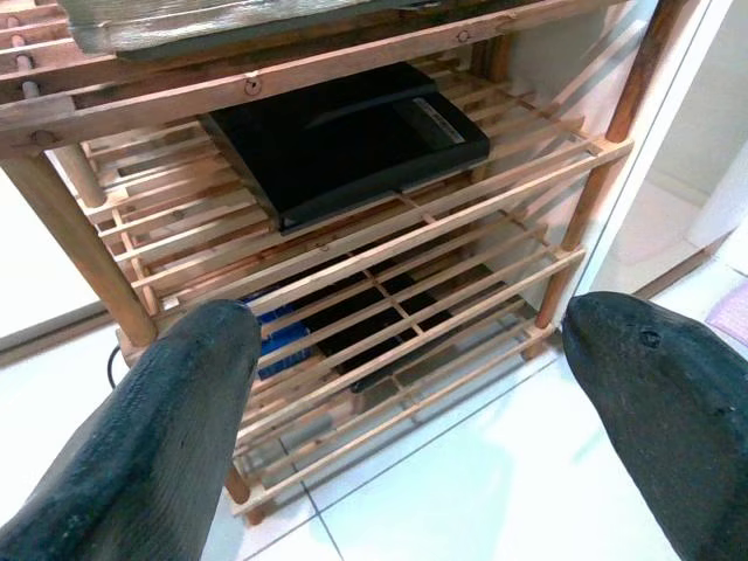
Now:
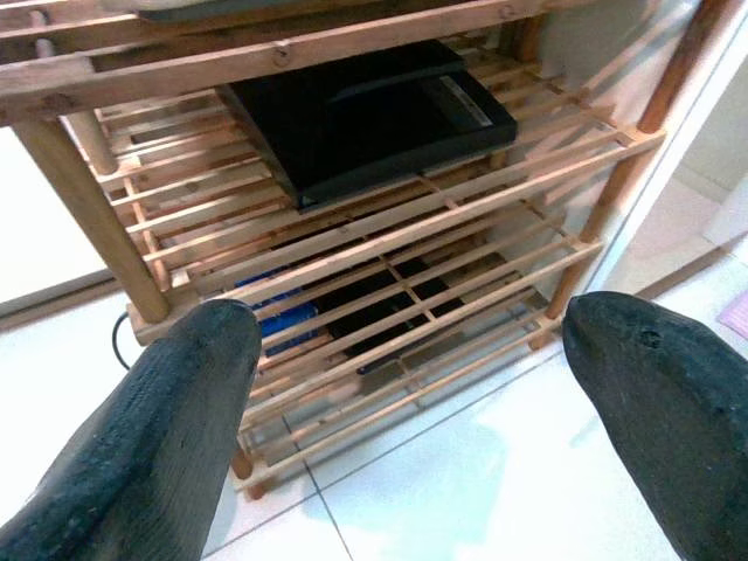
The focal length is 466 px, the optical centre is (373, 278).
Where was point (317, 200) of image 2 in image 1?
[299, 221]
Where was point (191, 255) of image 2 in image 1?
[179, 280]
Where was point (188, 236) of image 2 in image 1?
[176, 263]
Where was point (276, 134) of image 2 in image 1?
[257, 161]
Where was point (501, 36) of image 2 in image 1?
[473, 58]
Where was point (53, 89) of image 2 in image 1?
[37, 126]
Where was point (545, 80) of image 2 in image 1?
[516, 97]
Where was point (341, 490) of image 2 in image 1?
[341, 510]
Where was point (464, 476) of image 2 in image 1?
[463, 490]
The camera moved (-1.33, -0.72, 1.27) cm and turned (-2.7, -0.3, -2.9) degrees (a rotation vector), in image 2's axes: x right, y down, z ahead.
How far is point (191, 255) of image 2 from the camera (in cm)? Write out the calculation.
In image 1: (179, 280)
Lens distortion: small
Corrected for the turn = (179, 280) rotated by (2.7, 0.3, 2.9) degrees = (182, 248)
Shift in x = 182 - 191 = -9 px, too small to triangulate
Depth ≈ 43.0 cm
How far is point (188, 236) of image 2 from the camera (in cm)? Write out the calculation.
In image 1: (176, 263)
Lens distortion: small
Corrected for the turn = (176, 263) rotated by (2.7, 0.3, 2.9) degrees = (180, 231)
Shift in x = 180 - 188 = -8 px, too small to triangulate
Depth ≈ 48.3 cm
